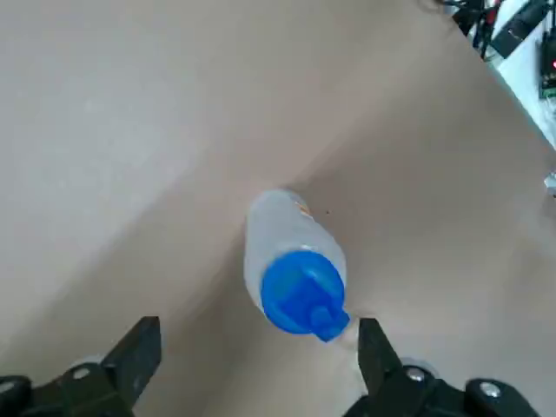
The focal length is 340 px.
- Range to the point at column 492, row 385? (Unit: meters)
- The camera is 0.089 m from the point at column 492, row 385.
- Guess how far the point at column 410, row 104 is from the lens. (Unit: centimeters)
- I'd say 46.5 cm.
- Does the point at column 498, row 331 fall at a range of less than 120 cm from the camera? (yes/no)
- Yes.
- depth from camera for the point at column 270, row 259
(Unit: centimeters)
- Estimated at 25.9 cm.
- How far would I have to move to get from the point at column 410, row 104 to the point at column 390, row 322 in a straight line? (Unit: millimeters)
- Straight line: 332 mm.
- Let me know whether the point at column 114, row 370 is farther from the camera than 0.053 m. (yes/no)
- Yes.
